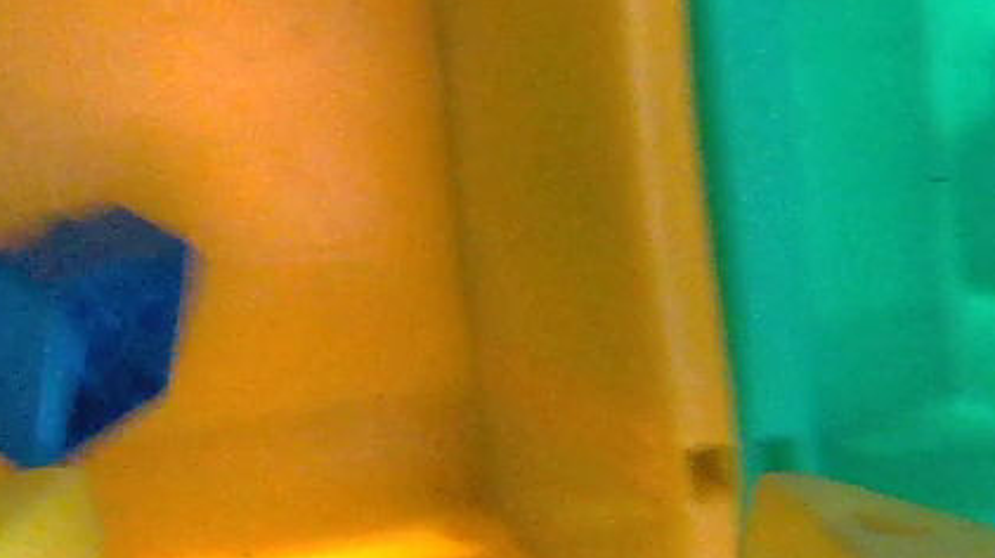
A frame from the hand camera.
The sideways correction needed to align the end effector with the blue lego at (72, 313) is 52 millimeters to the left.
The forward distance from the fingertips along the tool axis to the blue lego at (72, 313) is 44 millimeters.
